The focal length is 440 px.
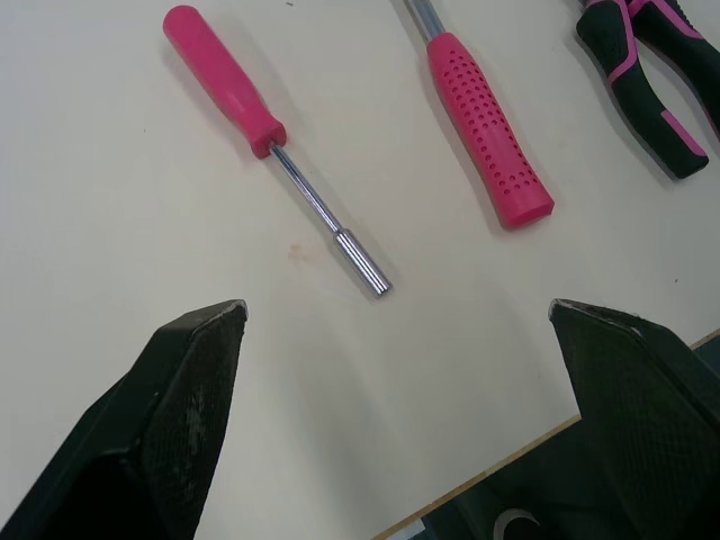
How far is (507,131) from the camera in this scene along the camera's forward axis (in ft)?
0.674

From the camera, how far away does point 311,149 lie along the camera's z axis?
0.218m

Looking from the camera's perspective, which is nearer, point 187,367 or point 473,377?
point 187,367

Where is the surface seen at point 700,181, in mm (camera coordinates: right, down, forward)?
(164, -43, 214)

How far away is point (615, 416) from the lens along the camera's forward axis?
0.076 metres

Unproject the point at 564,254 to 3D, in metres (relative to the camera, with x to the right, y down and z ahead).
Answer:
(0.094, -0.007, 0.207)

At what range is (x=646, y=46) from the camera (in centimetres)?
23.0

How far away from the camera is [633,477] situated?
0.071m

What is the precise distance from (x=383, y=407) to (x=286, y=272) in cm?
7.3

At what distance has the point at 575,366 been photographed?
92 millimetres

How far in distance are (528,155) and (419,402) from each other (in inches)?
5.10

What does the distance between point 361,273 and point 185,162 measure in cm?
10.6

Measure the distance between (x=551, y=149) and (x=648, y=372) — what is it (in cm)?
17.5

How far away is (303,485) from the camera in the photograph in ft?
0.590

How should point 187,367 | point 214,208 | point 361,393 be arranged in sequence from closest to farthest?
point 187,367, point 361,393, point 214,208

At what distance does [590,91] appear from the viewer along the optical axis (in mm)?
226

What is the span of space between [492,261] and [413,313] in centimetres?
4.4

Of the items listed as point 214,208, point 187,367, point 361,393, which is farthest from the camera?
point 214,208

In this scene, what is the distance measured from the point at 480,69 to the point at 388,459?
195 mm

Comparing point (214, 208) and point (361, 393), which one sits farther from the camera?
point (214, 208)

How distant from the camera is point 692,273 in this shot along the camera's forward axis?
20.3cm

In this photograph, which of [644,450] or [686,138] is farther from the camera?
[686,138]

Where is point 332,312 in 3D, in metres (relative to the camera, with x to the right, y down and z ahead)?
(-0.014, 0.019, 0.198)
